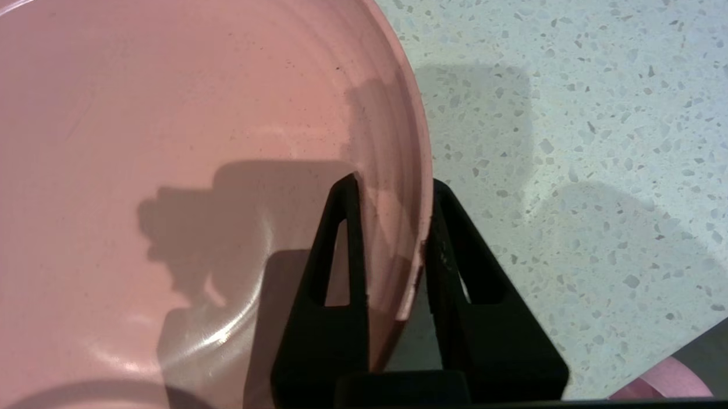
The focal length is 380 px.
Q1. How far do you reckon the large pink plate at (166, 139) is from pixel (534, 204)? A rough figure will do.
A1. 14 cm

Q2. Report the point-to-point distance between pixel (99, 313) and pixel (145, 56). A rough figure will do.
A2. 10 cm

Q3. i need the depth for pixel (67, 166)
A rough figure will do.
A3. 15 cm

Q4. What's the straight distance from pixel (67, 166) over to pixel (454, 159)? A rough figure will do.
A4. 15 cm

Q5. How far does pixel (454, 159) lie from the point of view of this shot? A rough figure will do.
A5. 14 cm

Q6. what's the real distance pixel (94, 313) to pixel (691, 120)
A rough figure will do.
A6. 24 cm

